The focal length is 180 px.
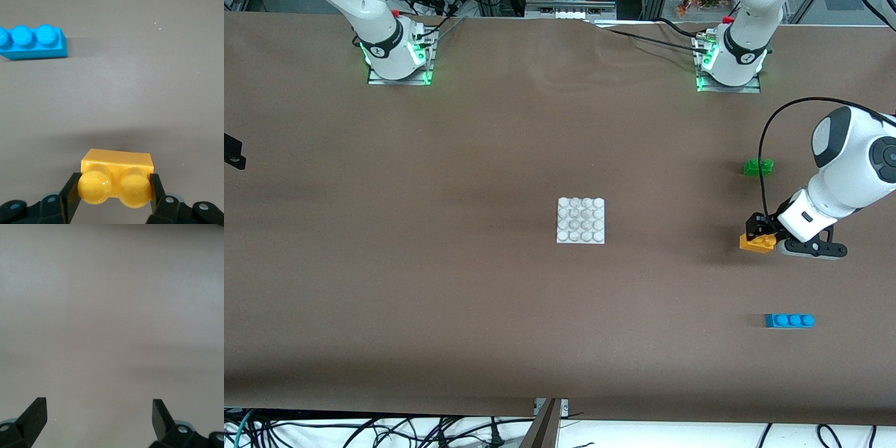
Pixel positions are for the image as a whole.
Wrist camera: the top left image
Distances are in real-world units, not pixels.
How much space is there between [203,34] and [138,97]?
16.1 centimetres

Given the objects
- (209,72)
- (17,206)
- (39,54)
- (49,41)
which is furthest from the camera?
(209,72)

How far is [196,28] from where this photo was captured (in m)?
0.306

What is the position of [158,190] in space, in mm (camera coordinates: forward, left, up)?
(124, -33, -55)

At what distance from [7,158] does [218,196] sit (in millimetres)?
378

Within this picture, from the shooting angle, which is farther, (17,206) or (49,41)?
(49,41)

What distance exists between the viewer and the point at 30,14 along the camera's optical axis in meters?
0.303

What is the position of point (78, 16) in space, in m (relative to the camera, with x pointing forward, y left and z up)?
(0.304, 0.055, 0.157)

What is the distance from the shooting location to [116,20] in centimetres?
30.5

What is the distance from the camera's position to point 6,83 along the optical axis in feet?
1.003

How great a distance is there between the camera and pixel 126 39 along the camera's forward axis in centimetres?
30.6

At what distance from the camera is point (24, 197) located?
0.312 meters

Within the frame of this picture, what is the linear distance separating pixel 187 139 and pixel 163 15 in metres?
0.221

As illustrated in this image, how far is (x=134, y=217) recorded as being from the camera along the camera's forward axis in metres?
0.316

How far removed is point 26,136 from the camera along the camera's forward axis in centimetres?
30.9

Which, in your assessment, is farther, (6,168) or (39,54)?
(6,168)

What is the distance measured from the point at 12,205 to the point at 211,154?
1.039 ft
